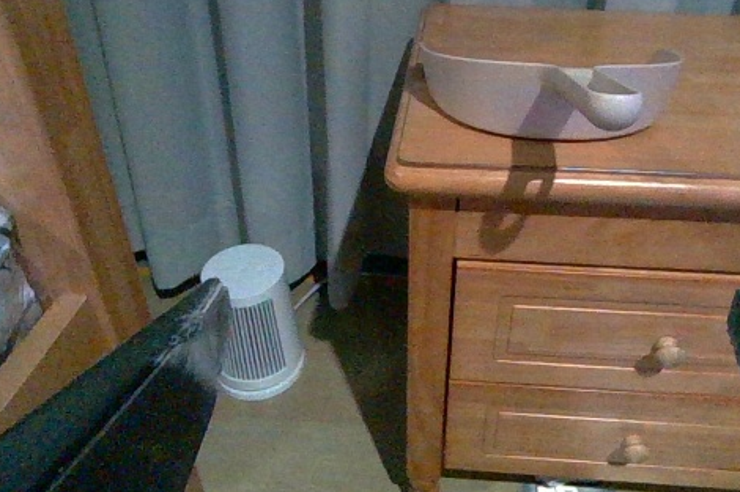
If this photo were printed and then turned round through a half circle, which side would the pale pink dustpan be on, right or left?
1: left
2: right
Answer:
1: left
If the picture stays fixed, which way must the frame move to put the pale pink dustpan in the centre, left or right?
1: right
2: left
Answer:
1: right
